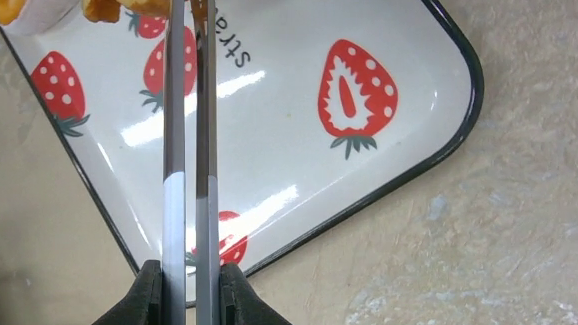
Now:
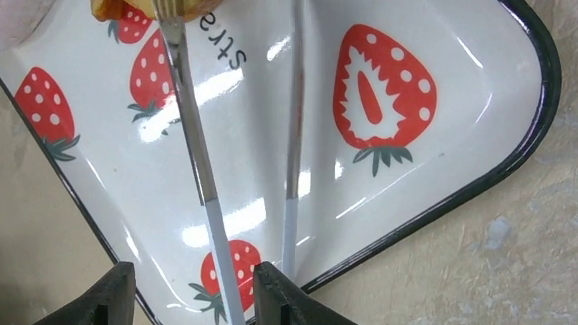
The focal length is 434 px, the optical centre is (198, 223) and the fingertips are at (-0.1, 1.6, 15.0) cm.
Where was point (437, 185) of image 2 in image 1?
[393, 166]
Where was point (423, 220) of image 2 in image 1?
[380, 193]
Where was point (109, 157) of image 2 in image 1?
[116, 136]
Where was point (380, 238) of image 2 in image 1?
[347, 207]
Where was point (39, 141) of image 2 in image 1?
[50, 117]
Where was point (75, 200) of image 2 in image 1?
[79, 173]
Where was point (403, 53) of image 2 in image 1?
[375, 64]
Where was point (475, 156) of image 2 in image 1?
[422, 144]
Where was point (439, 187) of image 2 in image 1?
[394, 168]
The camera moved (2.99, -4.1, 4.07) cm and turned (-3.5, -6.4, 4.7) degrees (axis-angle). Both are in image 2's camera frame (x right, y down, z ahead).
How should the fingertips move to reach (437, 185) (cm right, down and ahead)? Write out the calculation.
Match in image 1: (393, 166)
Lens distortion: small
With the camera's turn undone = (393, 166) rotated by (3.5, 6.4, -4.7) degrees = (450, 115)
Disparity in y = 115 - 185 = -70 px
Pixels from centre = 115 - 223 = -108 px
Depth = (focal length * move down - pixels from centre * move ahead) / disparity = (434 * (-4.1) - (-108) * 4.07) / (-70) = (-1779.4 - (-439.56)) / (-70) = -1339.84 / (-70) = 19.1 cm
Right of the camera = (x - centre x) * depth / focal length = (437 - 198) * 19.1 / 434 = 10.5 cm
Down from the camera = (y - centre y) * depth / focal length = (185 - 223) * 19.1 / 434 = -1.7 cm
Offset = (right, down, depth) - fingertips = (10.5, -1.7, 19.1) - (-0.1, 1.6, 15.0) = (10.6, -3.3, 4.1) cm
Would closing now pinch that exact spot? no
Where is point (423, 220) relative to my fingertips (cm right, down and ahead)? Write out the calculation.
Match in image 1: (380, 193)
Lens distortion: small
With the camera's turn undone = (380, 193) rotated by (3.5, 6.4, -4.7) degrees = (437, 146)
Disparity in y = 146 - 220 = -74 px
Pixels from centre = 146 - 223 = -77 px
Depth = (focal length * move down - pixels from centre * move ahead) / disparity = (434 * (-4.1) - (-77) * 4.07) / (-74) = (-1779.4 - (-313.39)) / (-74) = -1466.01 / (-74) = 19.8 cm
Right of the camera = (x - centre x) * depth / focal length = (423 - 198) * 19.8 / 434 = 10.3 cm
Down from the camera = (y - centre y) * depth / focal length = (220 - 223) * 19.8 / 434 = -0.1 cm
Offset = (right, down, depth) - fingertips = (10.3, -0.1, 19.8) - (-0.1, 1.6, 15.0) = (10.4, -1.7, 4.8) cm
Would closing now pinch that exact spot? no
